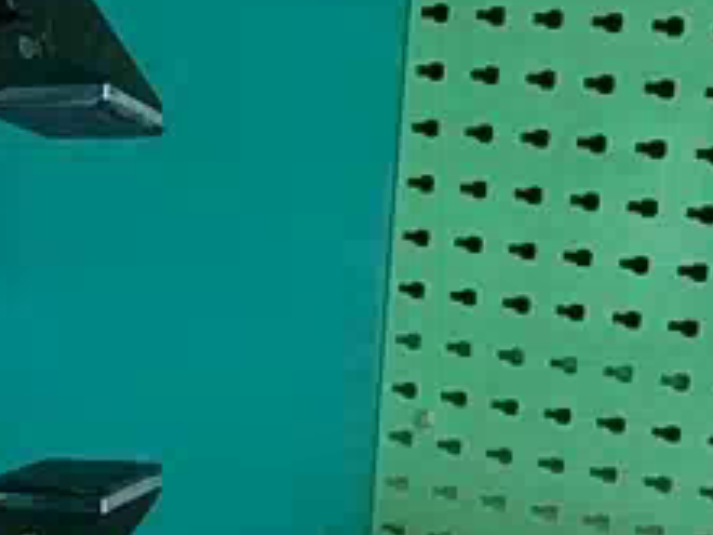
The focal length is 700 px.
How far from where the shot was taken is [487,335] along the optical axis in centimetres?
67.2

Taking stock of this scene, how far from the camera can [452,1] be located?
2.098 feet

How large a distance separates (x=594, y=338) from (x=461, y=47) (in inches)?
11.70

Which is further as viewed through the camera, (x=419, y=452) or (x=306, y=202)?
(x=419, y=452)

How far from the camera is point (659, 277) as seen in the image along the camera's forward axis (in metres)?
0.603

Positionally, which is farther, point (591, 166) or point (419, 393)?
point (419, 393)

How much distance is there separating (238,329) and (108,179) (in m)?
0.148

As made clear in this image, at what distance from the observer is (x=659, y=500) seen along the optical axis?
2.069ft

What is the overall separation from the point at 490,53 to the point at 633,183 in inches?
6.88

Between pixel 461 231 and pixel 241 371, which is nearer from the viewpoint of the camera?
pixel 241 371

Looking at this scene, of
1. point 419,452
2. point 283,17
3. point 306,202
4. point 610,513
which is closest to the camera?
point 283,17

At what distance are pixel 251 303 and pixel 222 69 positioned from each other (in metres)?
0.148

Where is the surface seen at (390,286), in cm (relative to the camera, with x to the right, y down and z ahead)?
(3.6, 2.0, 70.0)

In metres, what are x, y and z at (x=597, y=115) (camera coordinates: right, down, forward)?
(0.215, -0.136, 0.605)

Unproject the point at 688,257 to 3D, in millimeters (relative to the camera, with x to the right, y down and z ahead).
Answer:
(296, -9, 590)

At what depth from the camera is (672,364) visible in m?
0.609

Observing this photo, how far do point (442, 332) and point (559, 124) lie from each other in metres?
0.228

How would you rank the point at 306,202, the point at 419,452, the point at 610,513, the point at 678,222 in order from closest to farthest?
the point at 306,202 → the point at 678,222 → the point at 610,513 → the point at 419,452

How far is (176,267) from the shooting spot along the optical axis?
40.1cm

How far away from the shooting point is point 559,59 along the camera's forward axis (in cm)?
61.1

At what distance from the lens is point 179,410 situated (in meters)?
0.419

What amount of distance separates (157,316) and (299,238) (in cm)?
15.6

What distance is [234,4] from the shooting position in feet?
1.373
